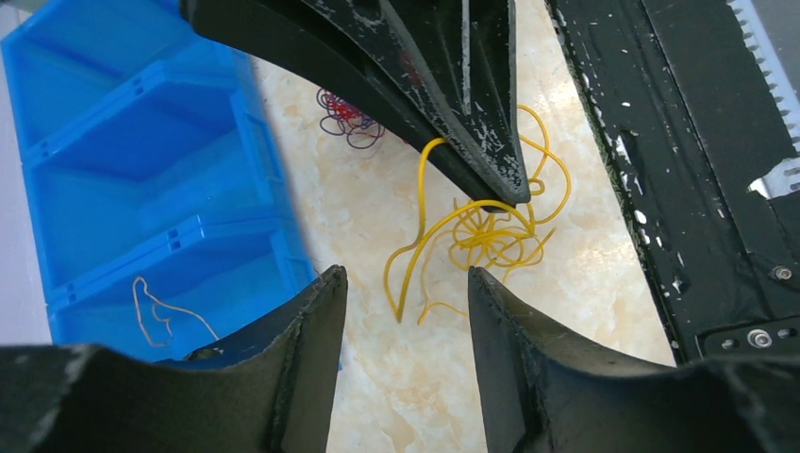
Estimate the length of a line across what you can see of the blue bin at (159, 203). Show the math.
True size ≈ 25.4 cm
Edges: (27, 194), (275, 151)
Size in the image = √((275 - 27)² + (194 - 151)²) = 252 px
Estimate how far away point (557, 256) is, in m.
0.35
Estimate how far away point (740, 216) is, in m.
0.30
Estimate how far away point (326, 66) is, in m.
0.13
